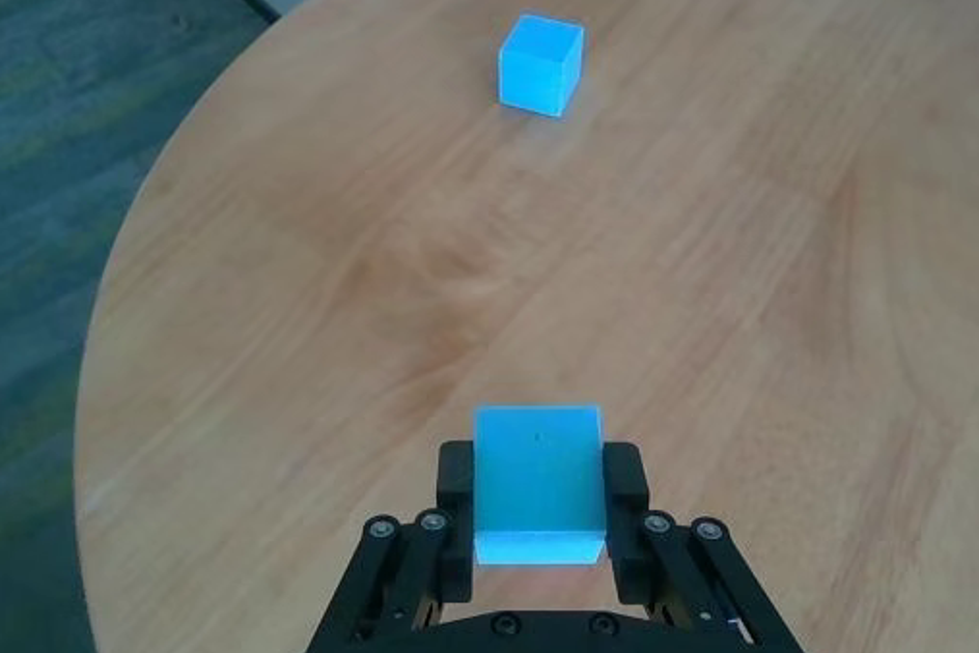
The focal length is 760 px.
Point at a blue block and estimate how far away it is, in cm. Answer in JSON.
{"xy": [537, 499], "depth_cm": 16.1}
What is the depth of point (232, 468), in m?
0.256
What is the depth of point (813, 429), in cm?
26.0
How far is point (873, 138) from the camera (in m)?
0.344
